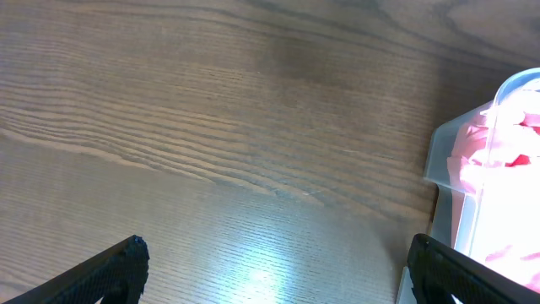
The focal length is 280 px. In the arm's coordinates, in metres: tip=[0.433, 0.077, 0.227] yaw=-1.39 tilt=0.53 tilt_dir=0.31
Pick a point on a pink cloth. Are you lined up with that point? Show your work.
Pink cloth: at (507, 240)
Going straight down, the gripper lands at: (285, 193)
Gap right in the picture ≈ 0.188 m
Gap up in the picture ≈ -0.029 m
Picture right, in the arm's axes = (cos(yaw), sin(yaw)) = (cos(-1.39), sin(-1.39)) = (0.180, -0.984)
Picture up, in the arm's axes = (-sin(yaw), cos(yaw)) = (0.984, 0.180)
Move = gap right * picture right + gap up * picture up = 0.188 * (0.180, -0.984) + (-0.029) * (0.984, 0.180) = (0.005, -0.190) m
Target = tip + move = (0.433, 0.077) + (0.005, -0.190) = (0.438, -0.113) m
Length of the move = sqrt(0.005^2 + (-0.190)^2) = 0.190 m
Lined up (within 0.02 m)? 0.190 >= 0.02, so no
